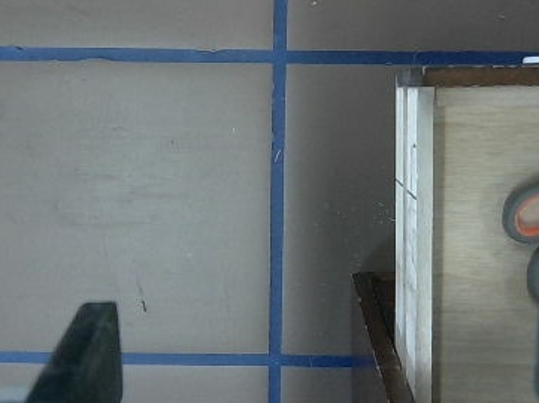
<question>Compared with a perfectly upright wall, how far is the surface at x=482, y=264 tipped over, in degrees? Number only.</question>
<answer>85</answer>
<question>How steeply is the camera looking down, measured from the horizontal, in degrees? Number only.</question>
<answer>75</answer>
